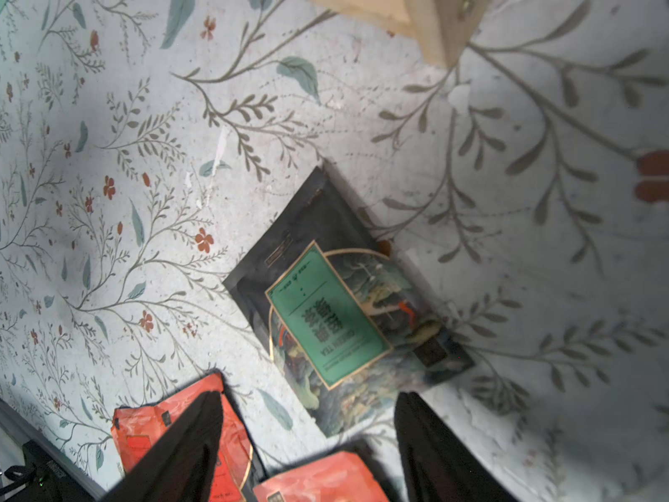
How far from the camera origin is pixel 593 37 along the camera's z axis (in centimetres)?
8.1

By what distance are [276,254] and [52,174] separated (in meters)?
0.261

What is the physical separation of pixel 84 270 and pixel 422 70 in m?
0.288

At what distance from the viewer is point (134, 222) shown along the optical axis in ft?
0.608

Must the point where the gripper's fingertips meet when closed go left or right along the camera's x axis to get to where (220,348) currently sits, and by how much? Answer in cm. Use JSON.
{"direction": "left", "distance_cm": 6.0}

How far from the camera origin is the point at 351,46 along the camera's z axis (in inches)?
4.23

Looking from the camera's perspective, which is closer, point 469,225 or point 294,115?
point 469,225

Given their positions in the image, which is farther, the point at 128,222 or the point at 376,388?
the point at 128,222

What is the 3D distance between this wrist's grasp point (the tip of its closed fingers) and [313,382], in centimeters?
3.6

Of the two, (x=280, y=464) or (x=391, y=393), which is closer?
(x=391, y=393)

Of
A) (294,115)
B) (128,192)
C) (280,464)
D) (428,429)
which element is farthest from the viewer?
(128,192)

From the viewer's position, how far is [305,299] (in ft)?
0.412

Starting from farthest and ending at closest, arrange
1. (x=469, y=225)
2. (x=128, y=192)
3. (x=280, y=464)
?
(x=128, y=192) > (x=280, y=464) > (x=469, y=225)

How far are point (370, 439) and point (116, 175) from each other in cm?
22.2

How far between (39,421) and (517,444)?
0.515 metres

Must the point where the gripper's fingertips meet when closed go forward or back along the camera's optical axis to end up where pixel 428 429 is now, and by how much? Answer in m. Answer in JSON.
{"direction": "back", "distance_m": 0.019}

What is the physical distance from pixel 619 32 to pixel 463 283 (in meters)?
0.074

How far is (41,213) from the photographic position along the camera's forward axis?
0.252m

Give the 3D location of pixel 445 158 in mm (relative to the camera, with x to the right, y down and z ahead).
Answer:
(38, -30, 99)

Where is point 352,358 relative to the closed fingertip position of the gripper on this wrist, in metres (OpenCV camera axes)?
(0.015, -0.007, 0.024)

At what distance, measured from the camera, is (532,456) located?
10.0 centimetres

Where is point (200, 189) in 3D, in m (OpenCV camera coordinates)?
(-0.076, -0.033, 0.152)

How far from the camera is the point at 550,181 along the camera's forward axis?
0.089 m

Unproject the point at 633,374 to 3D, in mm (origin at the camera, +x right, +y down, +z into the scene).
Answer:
(83, 32, 87)

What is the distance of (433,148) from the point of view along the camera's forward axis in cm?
10.0

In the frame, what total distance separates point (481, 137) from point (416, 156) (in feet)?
0.066

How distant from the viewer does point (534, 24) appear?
0.279 ft
